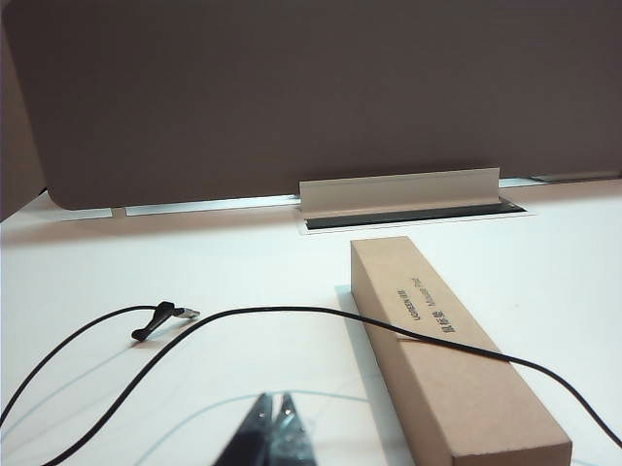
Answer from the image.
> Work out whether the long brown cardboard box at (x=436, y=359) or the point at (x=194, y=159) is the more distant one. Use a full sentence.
Of the long brown cardboard box at (x=436, y=359) and the point at (x=194, y=159), the one sitting further away is the point at (x=194, y=159).
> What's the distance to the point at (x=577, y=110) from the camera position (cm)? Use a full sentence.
In this image, the depth of the point at (x=577, y=110) is roughly 82.6 cm.
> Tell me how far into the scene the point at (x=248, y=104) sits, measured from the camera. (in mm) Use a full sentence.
In this image, the depth of the point at (x=248, y=104) is roughly 736 mm.
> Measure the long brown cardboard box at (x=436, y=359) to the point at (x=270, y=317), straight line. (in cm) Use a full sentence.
A string stretched from the long brown cardboard box at (x=436, y=359) to the point at (x=270, y=317) would measure 21.9 cm.
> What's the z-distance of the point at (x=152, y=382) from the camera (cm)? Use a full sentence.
In this image, the depth of the point at (x=152, y=382) is roughly 38.2 cm.
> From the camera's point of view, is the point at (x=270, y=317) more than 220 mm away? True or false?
True
